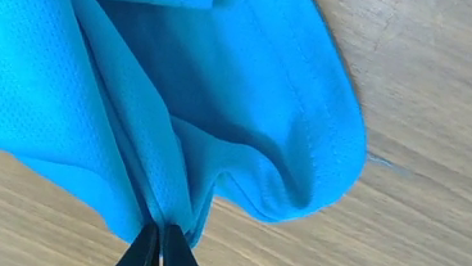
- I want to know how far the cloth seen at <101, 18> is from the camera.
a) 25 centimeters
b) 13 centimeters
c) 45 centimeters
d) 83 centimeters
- b)
